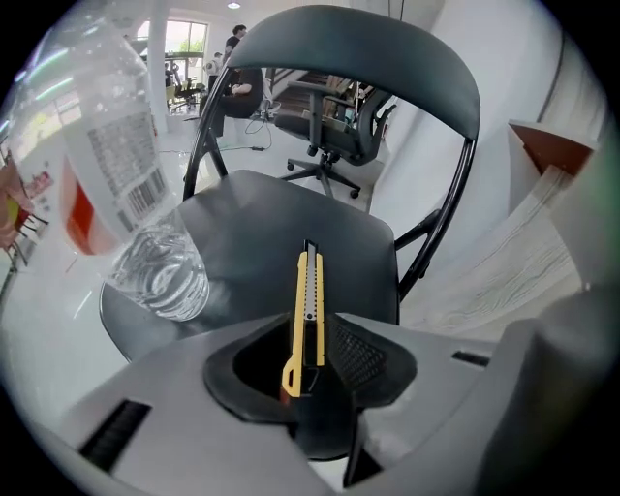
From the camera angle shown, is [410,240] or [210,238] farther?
[410,240]

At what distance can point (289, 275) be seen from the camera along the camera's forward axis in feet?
0.543

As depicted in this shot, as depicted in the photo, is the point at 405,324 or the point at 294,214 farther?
the point at 405,324

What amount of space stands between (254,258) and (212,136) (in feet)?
0.821

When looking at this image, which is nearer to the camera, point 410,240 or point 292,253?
point 292,253

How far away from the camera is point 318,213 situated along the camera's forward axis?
253mm

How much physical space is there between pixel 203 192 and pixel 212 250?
0.468 ft

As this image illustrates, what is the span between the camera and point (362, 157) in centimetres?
68.9

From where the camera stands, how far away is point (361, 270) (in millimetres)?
197

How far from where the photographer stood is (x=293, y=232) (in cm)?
21.0

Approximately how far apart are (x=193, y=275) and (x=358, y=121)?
2.709ft

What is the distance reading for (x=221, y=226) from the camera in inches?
7.38

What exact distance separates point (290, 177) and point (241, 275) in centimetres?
88.4

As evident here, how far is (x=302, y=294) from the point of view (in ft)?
0.475

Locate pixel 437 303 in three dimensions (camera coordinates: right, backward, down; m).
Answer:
(0.274, -0.240, 0.124)

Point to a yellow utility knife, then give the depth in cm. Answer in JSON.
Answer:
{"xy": [310, 291], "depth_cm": 14.9}

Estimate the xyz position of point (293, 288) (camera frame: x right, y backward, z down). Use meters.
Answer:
(-0.018, -0.156, 0.047)

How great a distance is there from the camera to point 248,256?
0.169 m
